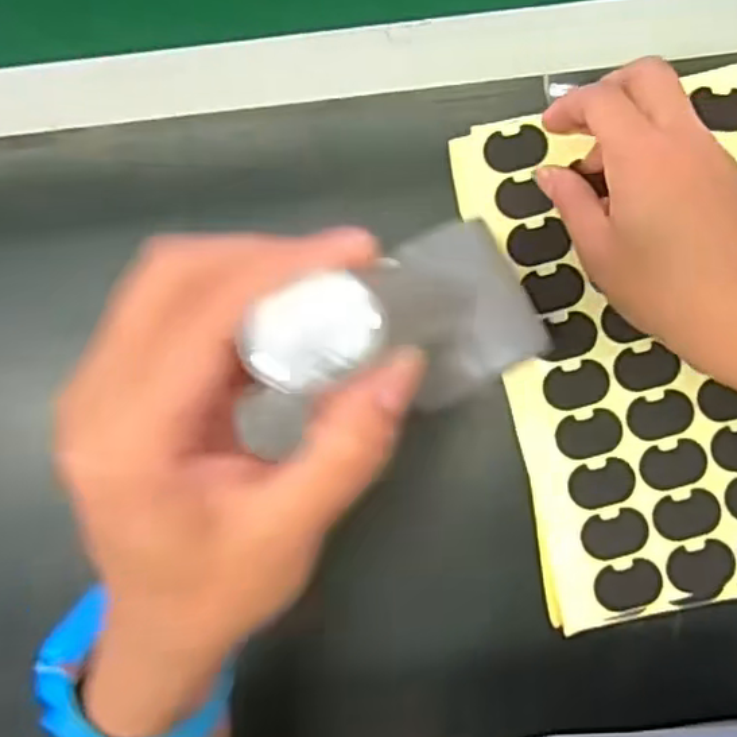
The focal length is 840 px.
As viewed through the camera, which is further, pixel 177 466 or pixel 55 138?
pixel 55 138

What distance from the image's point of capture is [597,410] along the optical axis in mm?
365

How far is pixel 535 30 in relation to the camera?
369mm

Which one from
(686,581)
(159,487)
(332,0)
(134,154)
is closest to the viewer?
(159,487)

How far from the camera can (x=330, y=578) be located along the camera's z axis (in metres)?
0.44

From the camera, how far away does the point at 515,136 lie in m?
0.36

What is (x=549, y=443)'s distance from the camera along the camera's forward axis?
36.9 centimetres

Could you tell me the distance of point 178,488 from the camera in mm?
212

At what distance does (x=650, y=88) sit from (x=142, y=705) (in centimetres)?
26.8

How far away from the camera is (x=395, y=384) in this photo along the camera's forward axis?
8.52 inches

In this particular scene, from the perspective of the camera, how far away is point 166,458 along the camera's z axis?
0.21m

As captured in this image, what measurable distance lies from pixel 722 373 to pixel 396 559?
0.21m

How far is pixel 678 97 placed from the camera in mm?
299

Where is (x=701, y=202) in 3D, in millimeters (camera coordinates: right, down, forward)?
(120, -60, 282)

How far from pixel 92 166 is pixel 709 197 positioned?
0.975 ft

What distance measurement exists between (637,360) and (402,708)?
0.651 ft

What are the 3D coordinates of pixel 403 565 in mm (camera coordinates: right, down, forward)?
(20, 96, 442)

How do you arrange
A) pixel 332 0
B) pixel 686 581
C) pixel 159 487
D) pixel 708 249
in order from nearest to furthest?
1. pixel 159 487
2. pixel 708 249
3. pixel 686 581
4. pixel 332 0

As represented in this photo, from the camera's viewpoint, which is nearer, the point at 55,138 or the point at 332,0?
the point at 55,138

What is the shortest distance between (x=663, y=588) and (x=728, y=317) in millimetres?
137

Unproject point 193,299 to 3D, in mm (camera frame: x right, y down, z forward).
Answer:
(-41, -18, 213)

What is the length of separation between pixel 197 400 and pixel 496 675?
0.893 feet

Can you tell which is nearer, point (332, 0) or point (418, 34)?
point (418, 34)
